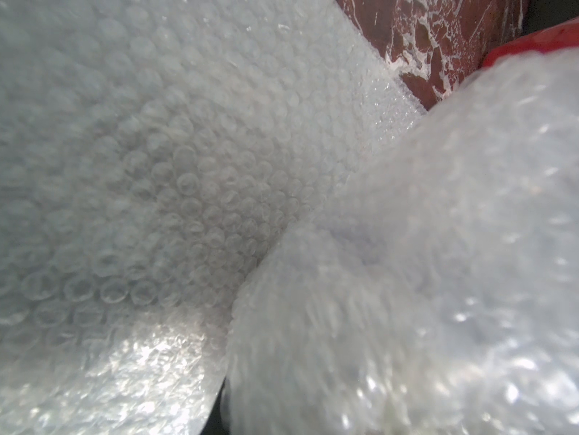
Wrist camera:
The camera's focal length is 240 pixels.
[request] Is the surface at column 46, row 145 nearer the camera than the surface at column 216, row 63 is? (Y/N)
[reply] Y
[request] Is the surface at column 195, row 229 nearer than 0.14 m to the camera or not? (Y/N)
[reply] Y
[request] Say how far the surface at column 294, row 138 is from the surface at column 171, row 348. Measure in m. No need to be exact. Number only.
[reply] 0.12
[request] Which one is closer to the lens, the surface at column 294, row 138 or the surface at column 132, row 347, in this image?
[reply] surface at column 132, row 347
